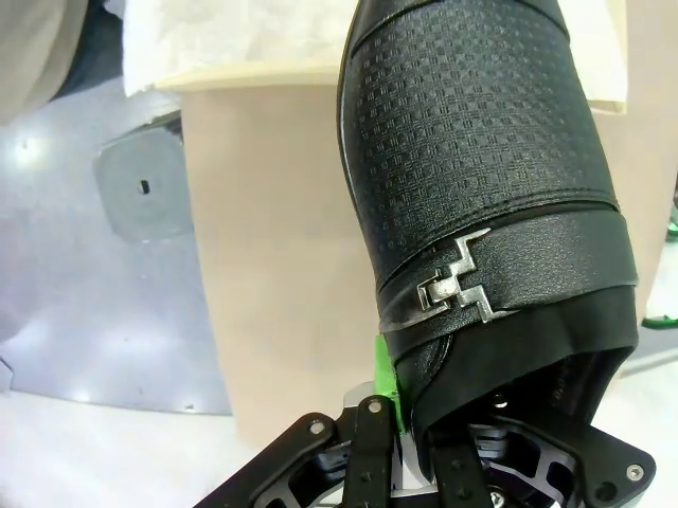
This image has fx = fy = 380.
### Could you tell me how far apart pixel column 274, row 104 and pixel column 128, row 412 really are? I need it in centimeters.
Straight line: 185.9 cm.

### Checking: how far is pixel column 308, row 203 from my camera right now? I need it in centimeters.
That's 35.9 cm.

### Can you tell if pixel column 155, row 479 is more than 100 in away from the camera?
no

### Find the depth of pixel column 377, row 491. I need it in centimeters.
7.5 cm from the camera.

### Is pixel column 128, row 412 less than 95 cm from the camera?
no

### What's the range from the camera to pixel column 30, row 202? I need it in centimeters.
The depth is 117.3 cm.

